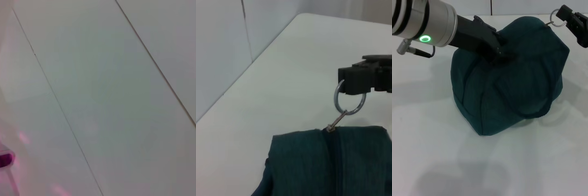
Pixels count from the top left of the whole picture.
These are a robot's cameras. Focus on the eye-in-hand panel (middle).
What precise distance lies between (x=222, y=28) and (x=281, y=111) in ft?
0.581

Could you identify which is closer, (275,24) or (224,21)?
(224,21)

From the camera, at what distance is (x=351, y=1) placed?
1.209 metres

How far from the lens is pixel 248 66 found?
602mm

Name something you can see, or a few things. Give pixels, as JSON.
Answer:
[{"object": "zipper ring", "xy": [349, 102]}]

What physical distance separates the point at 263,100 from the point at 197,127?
0.127m

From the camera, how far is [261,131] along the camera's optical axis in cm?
47.6

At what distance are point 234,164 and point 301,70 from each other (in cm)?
25.2

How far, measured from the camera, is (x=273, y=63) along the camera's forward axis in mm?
612

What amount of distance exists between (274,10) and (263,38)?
7.2 cm

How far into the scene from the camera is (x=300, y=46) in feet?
2.171

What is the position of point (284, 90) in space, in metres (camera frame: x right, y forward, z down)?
(-0.019, 0.551, -0.015)

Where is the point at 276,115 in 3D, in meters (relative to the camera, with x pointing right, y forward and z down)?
(-0.031, 0.501, 0.031)

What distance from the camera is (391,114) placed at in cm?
50.3

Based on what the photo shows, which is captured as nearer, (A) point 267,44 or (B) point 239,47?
(B) point 239,47

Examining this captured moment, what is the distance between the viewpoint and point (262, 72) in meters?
0.590

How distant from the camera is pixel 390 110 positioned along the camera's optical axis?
511mm

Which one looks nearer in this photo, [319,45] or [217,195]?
[217,195]
